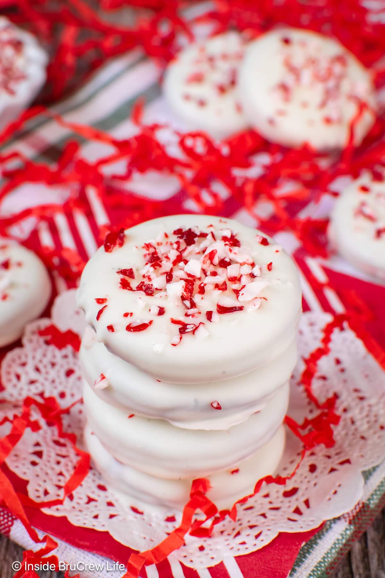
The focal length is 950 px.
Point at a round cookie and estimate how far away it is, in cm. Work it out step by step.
Position in the image: (192, 298)
Endpoints: (79, 289), (301, 307)
Size in the image = √((301 − 79)² + (307 − 289)²) = 223 px
True size ≈ 5.2 cm
Depth = focal length × true size ÷ size in the image = 950 × 5.2 ÷ 223 = 22.2 cm
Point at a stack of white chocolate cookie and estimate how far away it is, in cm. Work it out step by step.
Position in the image: (188, 356)
Endpoints: (179, 506), (195, 215)
Size in the image = √((195 − 179)² + (506 − 215)²) = 291 px
True size ≈ 7.0 cm
Depth = focal length × true size ÷ size in the image = 950 × 7.0 ÷ 291 = 22.9 cm
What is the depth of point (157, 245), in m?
0.238
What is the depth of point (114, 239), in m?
0.239
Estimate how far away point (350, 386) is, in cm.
27.7
